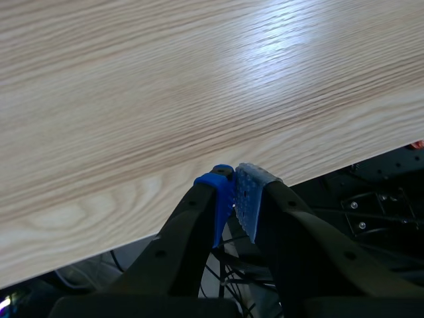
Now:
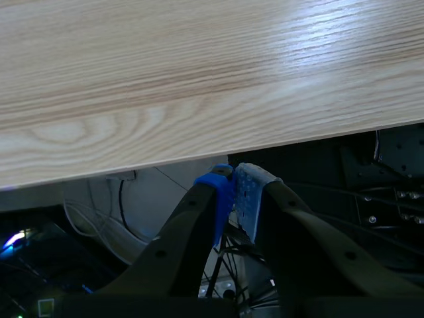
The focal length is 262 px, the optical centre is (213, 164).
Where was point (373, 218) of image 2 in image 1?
[363, 223]
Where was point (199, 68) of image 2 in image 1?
[186, 133]
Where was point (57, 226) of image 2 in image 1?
[46, 284]
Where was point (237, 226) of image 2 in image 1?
[237, 255]
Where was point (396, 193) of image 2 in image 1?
[378, 196]
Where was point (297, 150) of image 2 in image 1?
hidden
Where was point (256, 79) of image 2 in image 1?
[243, 136]
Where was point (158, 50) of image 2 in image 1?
[144, 121]
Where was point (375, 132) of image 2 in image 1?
hidden
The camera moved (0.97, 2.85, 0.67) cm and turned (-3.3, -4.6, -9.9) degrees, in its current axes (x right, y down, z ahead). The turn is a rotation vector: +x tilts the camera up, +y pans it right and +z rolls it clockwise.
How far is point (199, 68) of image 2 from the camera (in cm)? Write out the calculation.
Same point in image 1: (186, 133)
Lens distortion: small
Without the rotation = (186, 133) rotated by (3.3, 4.6, 9.9) degrees = (214, 115)
Disparity in y = 115 - 68 = 47 px
Pixels from centre = 115 - 164 = -49 px
Depth = (focal length * move down - pixels from centre * move ahead) / disparity = (262 * 2.85 - (-49) * 0.67) / 47 = (746.7 - (-32.83)) / 47 = 779.53 / 47 = 16.6 cm
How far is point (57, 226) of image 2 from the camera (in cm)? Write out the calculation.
Same point in image 1: (46, 284)
Lens distortion: small
Without the rotation = (46, 284) rotated by (3.3, 4.6, 9.9) degrees = (62, 235)
Disparity in y = 235 - 226 = 9 px, too small to triangulate
Estimated depth ~ 81.4 cm
